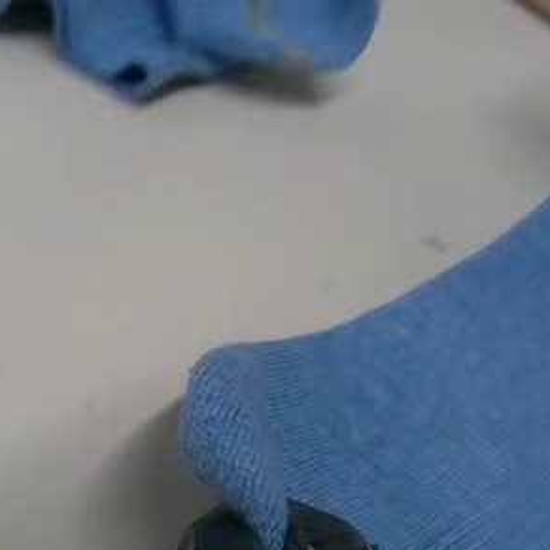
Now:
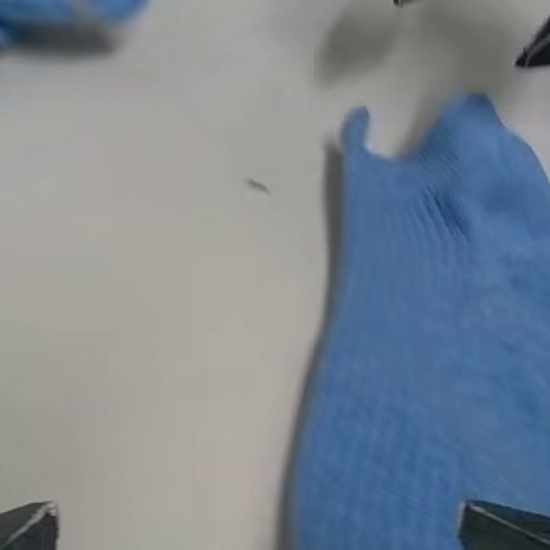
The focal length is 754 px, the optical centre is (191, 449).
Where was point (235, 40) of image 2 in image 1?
[456, 114]
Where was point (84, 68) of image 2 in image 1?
[284, 110]
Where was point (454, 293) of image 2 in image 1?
out of view
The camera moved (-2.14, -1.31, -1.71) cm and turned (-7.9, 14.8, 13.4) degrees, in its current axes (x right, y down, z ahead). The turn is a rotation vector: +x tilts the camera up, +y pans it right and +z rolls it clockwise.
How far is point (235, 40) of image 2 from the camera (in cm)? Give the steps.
Same point in image 1: (456, 114)
Lens distortion: small
Corrected for the turn = (456, 114) rotated by (7.9, -14.8, -13.4) degrees = (166, -34)
Disparity in y = -34 - 40 = -74 px
Pixels from centre = -34 - 449 = -483 px
Depth = (focal length × move down - pixels from centre × move ahead) / disparity = (754 × (-1.31) - (-483) × (-1.71)) / (-74) = (-987.74 - 825.93) / (-74) = -1813.67 / (-74) = 24.5 cm
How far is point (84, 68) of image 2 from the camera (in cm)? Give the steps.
Same point in image 1: (284, 110)
Lens distortion: small
Corrected for the turn = (284, 110) rotated by (7.9, -14.8, -13.4) degrees = (-13, -21)
Disparity in x = -13 - 84 = -97 px
Pixels from centre = -13 - 191 = -204 px
Depth = (focal length × move right - pixels from centre × move ahead) / disparity = (754 × (-2.14) - (-204) × (-1.71)) / (-97) = (-1613.56 - 348.84) / (-97) = -1962.4 / (-97) = 20.2 cm
